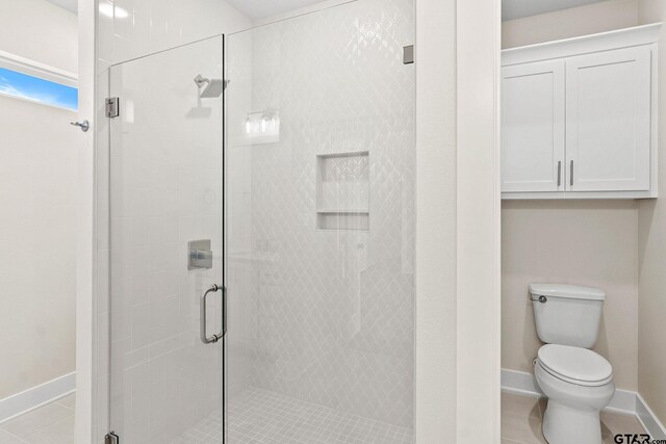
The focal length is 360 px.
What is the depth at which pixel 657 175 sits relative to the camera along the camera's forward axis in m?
2.11

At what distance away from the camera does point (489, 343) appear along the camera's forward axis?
1.02m

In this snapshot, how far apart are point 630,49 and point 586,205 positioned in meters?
0.97

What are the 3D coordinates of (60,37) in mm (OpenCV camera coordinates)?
(-1840, -1246, 2449)

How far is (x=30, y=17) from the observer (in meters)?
2.27

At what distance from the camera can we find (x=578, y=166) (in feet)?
7.56

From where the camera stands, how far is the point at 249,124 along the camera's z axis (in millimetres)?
1402

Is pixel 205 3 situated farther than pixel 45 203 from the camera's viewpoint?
No

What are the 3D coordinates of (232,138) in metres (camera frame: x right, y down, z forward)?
(-0.40, -0.33, 1.44)

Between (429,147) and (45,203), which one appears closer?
(429,147)

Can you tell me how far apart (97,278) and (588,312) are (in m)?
2.84

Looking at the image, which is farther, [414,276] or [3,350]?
[3,350]

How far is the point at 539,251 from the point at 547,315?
451mm

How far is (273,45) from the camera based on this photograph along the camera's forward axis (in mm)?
1368

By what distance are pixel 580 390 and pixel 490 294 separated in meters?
1.40

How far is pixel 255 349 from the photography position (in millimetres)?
1400

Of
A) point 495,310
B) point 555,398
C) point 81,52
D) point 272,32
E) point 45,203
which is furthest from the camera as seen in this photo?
point 45,203

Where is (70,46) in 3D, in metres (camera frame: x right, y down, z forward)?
(-1.83, -1.22, 2.52)

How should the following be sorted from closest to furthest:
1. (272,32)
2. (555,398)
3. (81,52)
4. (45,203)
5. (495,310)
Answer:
(495,310) → (272,32) → (81,52) → (555,398) → (45,203)

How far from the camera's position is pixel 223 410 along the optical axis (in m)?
1.43

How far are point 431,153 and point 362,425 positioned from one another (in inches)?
36.4

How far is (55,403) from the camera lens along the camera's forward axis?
2393mm

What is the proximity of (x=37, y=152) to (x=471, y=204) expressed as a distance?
8.81ft
